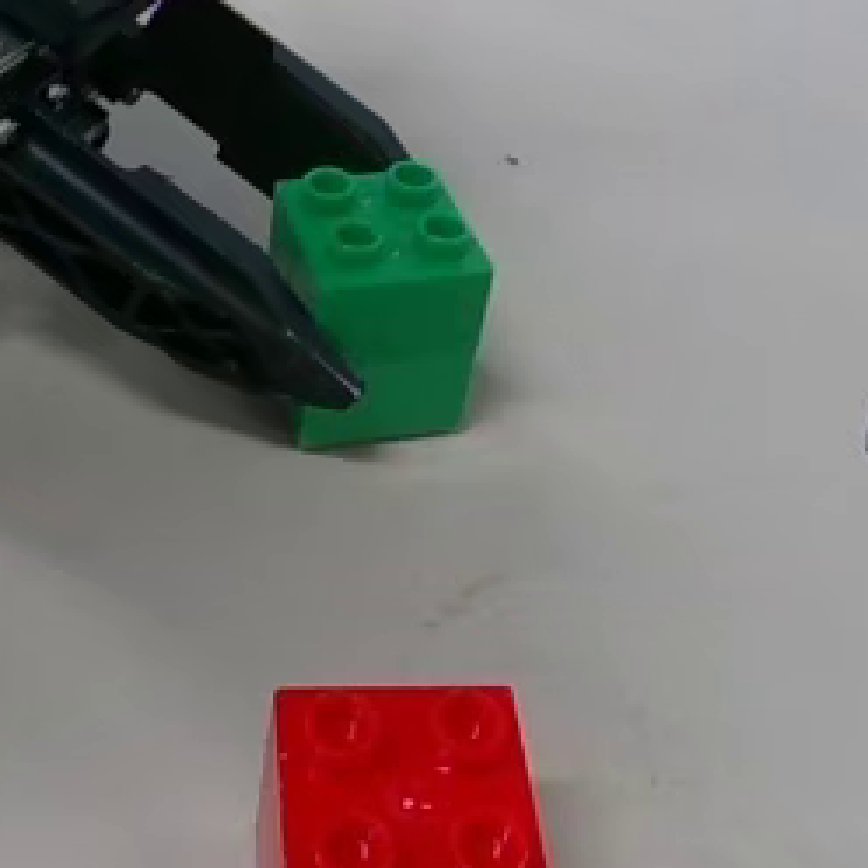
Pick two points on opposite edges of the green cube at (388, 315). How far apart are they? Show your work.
Real size ≈ 4.7 cm
Opposite edges: (369, 176), (406, 436)
Size in the image = √((406 - 369)² + (436 - 176)²) = 263 px
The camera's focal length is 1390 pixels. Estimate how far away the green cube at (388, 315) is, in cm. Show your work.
Distance = focal length · real size / size in the image = 1390 · 4.7 / 263 = 24.8 cm
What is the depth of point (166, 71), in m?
0.278
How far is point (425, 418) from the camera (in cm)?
25.0
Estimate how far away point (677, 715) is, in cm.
21.7
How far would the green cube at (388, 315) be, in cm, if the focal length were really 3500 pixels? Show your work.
Distance = focal length · real size / size in the image = 3500 · 4.7 / 263 = 62.5 cm
